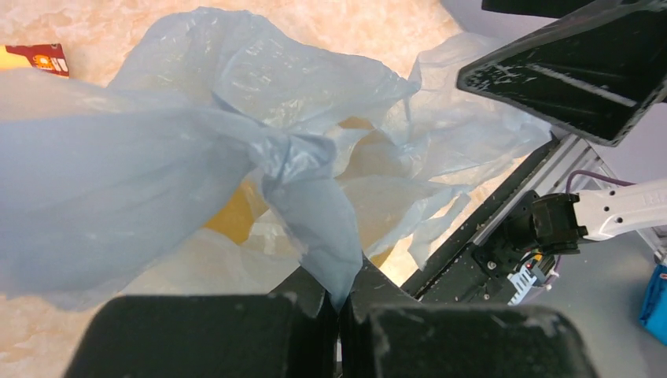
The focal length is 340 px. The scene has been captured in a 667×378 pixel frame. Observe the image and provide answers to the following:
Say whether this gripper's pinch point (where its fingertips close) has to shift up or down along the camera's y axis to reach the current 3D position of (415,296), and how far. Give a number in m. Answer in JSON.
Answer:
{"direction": "down", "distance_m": 0.149}

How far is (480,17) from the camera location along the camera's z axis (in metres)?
0.730

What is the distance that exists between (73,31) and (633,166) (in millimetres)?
1033

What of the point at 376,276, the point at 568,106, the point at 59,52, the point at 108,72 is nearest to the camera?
the point at 376,276

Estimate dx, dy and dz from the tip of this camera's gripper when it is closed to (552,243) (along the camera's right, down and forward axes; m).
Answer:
(0.314, 0.061, 0.347)

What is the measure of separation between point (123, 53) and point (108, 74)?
0.041 meters

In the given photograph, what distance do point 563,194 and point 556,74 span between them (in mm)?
405

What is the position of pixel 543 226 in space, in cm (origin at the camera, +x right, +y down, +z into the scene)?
(30.5, 5.6, 50.4)

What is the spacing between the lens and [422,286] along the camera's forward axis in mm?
540

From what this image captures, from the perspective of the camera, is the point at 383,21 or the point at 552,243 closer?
the point at 552,243

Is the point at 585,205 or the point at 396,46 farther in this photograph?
the point at 396,46

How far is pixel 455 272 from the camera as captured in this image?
0.557 meters

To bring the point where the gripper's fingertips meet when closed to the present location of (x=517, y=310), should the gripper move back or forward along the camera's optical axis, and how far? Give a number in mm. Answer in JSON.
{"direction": "back", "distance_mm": 116}

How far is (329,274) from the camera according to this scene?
3.59 inches

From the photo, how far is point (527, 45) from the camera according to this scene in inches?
5.99

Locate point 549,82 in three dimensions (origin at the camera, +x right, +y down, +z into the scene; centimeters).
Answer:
(9.9, -5.0, 15.9)

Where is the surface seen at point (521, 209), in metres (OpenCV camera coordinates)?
(0.337, 0.037, 0.626)

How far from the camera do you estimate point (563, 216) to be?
18.90 inches

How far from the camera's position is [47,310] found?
1.298 feet

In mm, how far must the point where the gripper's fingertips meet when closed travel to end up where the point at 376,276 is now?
59

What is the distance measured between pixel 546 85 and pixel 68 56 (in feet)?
1.961

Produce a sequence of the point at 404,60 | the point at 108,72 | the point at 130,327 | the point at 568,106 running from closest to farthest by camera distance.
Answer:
the point at 130,327, the point at 568,106, the point at 108,72, the point at 404,60

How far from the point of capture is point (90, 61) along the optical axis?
48.7 centimetres

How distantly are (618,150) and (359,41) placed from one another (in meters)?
0.581

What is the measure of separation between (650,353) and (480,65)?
786 mm

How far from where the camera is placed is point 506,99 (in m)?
0.176
